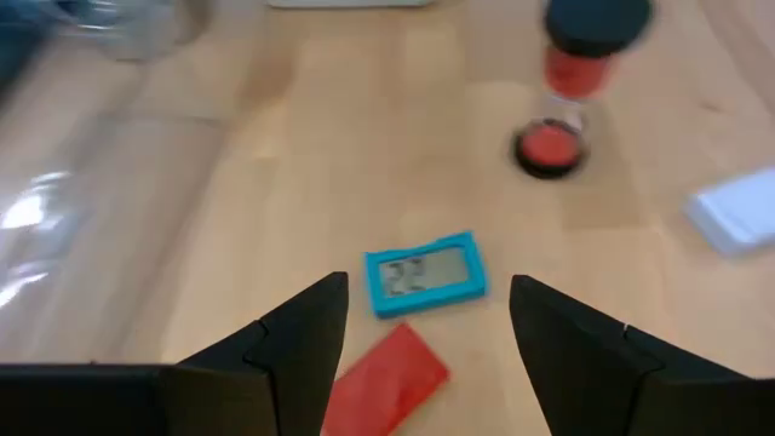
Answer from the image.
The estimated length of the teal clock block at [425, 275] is 0.063 meters.
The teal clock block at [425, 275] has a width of 0.034 meters.
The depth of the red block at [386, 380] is 0.184 meters.
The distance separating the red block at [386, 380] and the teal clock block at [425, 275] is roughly 0.058 meters.
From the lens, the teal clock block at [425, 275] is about 0.213 meters away.
